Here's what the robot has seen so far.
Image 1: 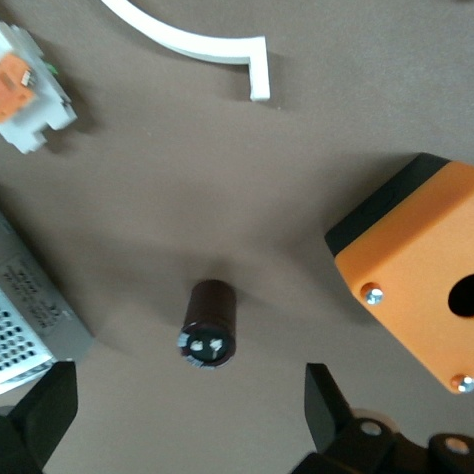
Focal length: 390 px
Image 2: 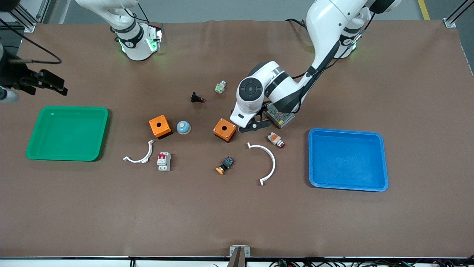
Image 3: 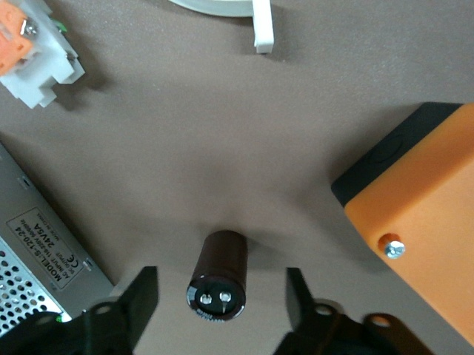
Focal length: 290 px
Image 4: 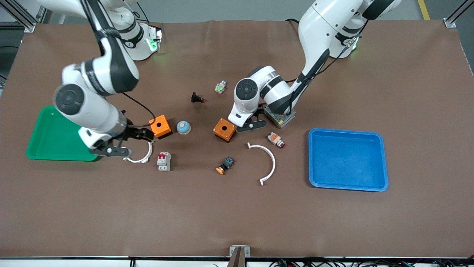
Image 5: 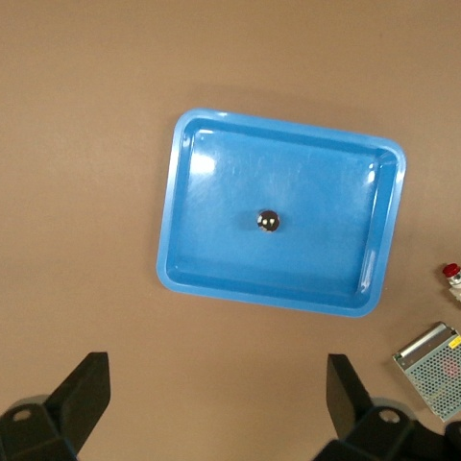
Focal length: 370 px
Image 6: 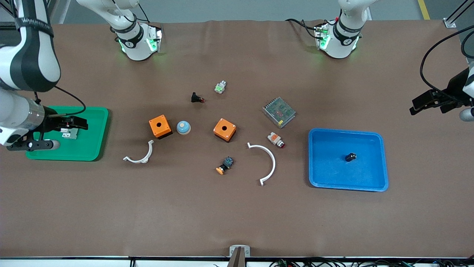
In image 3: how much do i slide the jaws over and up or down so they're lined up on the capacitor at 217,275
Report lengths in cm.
0.0 centimeters left, 1.9 centimeters up.

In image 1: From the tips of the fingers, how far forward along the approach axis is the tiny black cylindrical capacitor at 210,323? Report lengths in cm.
2.8 centimeters.

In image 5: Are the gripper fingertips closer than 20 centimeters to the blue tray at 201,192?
No.

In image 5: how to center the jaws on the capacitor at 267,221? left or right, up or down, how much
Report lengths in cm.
4.6 centimeters right, 4.9 centimeters up.

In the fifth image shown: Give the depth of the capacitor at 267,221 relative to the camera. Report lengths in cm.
51.5 centimeters.

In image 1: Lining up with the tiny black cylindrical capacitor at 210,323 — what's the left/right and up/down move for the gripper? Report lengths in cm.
0.8 centimeters right, 1.8 centimeters up.

